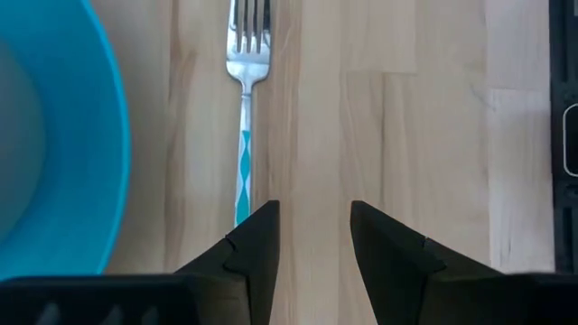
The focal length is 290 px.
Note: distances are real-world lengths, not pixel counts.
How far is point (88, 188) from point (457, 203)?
7.31 inches

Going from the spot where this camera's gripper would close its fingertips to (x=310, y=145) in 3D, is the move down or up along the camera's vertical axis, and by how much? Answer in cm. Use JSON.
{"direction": "up", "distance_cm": 2.9}

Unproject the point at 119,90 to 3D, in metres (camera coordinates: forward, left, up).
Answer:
(0.118, 0.070, 0.030)

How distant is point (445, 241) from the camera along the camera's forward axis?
162 millimetres

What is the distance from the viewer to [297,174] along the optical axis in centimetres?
15.5

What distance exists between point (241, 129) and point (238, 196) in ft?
0.114

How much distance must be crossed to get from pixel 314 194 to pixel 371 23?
0.329 feet

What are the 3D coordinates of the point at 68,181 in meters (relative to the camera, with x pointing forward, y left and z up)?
(0.132, 0.102, -0.008)

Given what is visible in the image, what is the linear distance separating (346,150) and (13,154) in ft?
0.521

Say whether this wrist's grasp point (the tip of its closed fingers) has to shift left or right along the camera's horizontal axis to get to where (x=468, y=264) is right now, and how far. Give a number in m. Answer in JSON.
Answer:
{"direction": "right", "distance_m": 0.027}

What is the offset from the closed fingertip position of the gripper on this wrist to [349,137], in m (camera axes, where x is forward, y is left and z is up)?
(0.049, -0.022, 0.034)

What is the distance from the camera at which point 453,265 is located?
0.199 ft

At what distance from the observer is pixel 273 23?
0.157m

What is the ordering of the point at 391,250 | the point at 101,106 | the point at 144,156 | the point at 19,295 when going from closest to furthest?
the point at 19,295
the point at 391,250
the point at 101,106
the point at 144,156

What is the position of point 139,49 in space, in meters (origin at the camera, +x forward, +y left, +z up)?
(0.149, 0.078, 0.060)

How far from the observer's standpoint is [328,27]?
0.524ft

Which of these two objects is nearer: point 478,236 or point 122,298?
point 122,298

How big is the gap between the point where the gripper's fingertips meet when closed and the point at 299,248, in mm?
50

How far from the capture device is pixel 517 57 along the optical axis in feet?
0.564

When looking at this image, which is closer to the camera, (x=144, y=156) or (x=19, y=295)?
(x=19, y=295)

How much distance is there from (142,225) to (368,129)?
128 mm

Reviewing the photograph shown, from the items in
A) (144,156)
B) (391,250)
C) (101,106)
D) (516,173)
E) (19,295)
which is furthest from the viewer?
(516,173)

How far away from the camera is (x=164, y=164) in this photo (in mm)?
148

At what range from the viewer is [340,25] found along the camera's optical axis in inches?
6.32

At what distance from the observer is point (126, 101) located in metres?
0.148

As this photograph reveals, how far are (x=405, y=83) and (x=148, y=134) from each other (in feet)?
0.463

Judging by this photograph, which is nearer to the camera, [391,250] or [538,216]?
[391,250]
